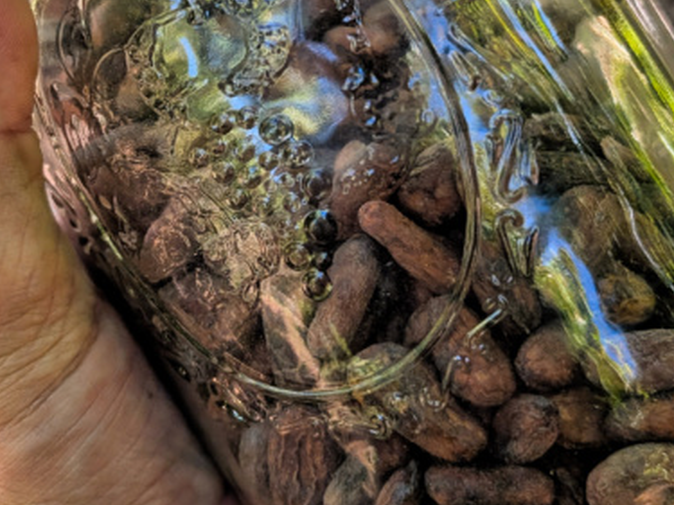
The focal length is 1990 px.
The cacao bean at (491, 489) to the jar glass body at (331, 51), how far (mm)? ~75 millimeters.
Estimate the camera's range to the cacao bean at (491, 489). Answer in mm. ~319 millimeters.
